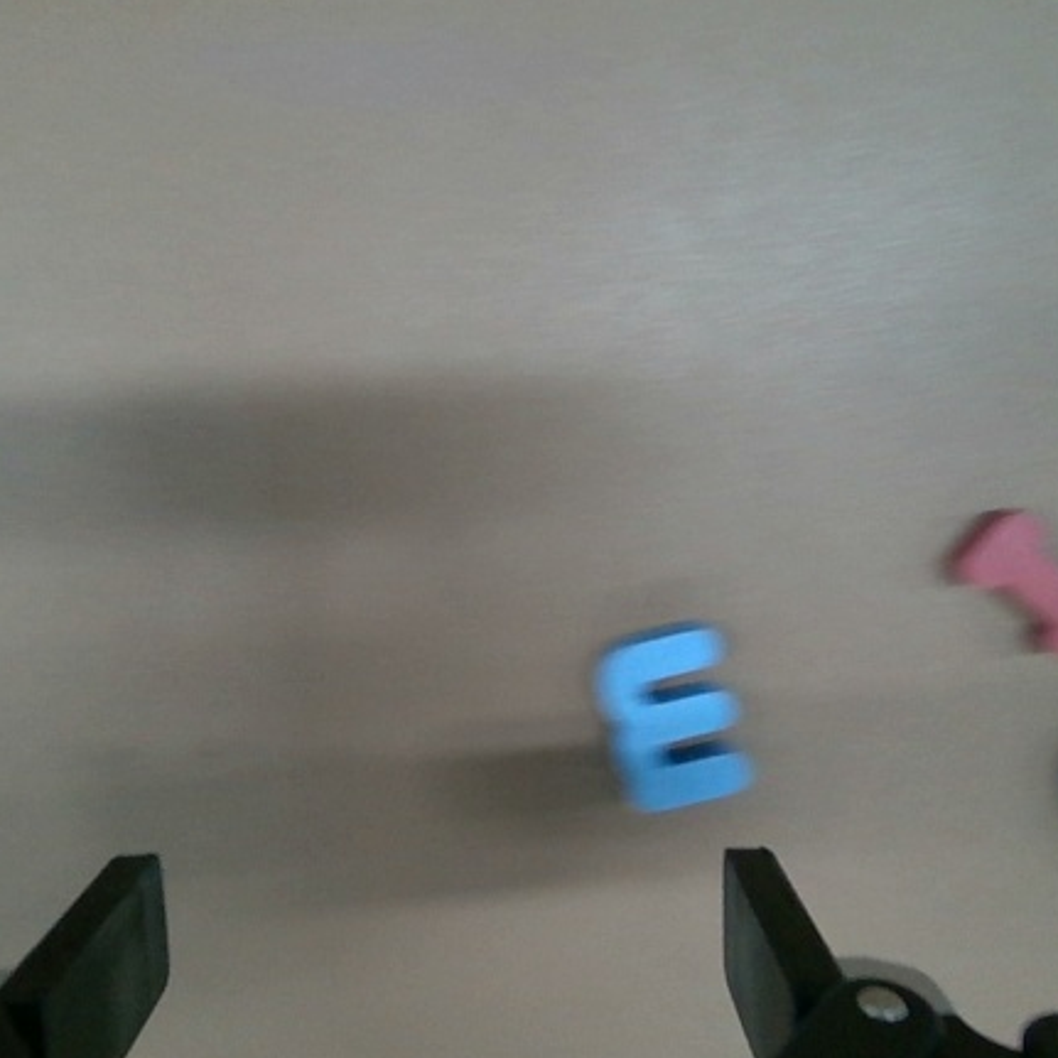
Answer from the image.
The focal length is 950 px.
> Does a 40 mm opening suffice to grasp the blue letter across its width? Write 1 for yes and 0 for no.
1
